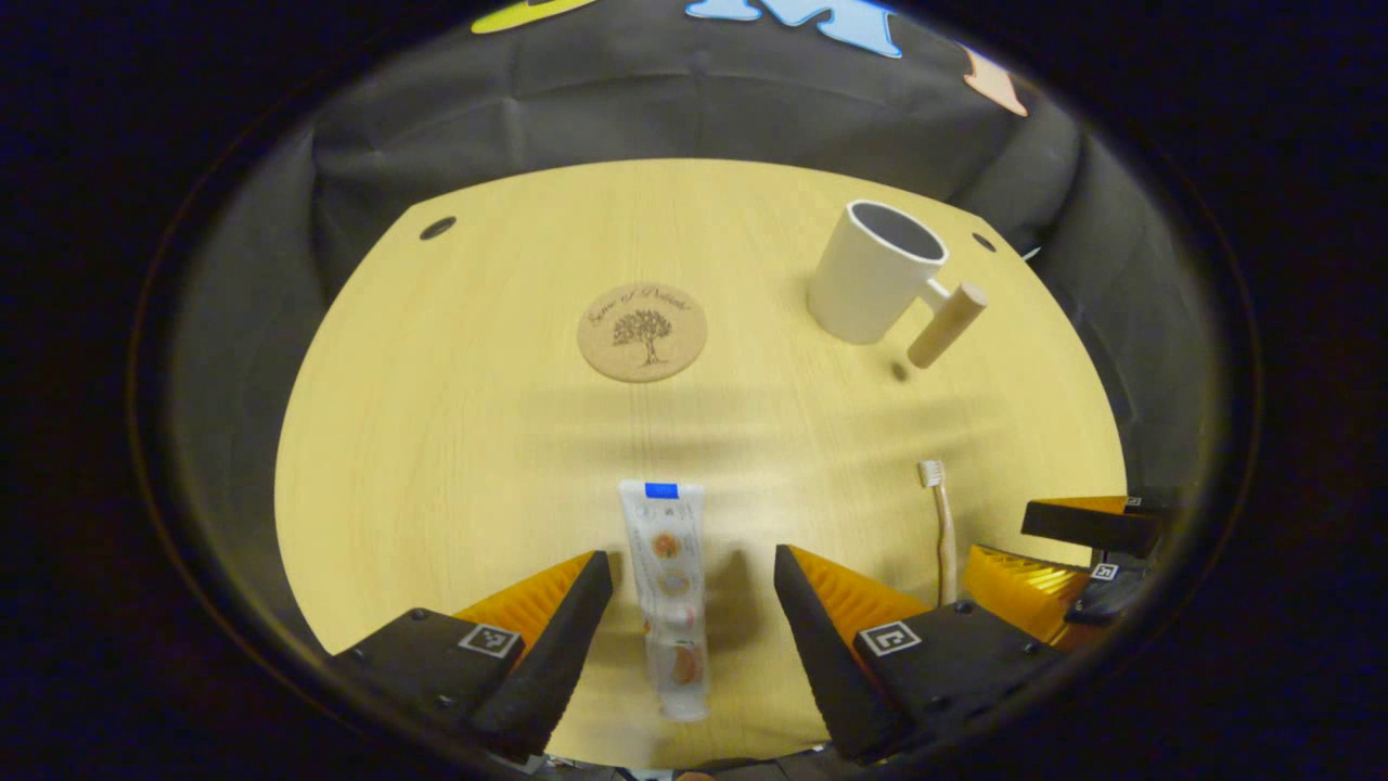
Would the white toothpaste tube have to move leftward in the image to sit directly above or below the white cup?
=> no
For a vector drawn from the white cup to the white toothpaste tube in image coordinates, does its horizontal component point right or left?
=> left
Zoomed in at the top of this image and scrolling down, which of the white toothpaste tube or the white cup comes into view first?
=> the white cup
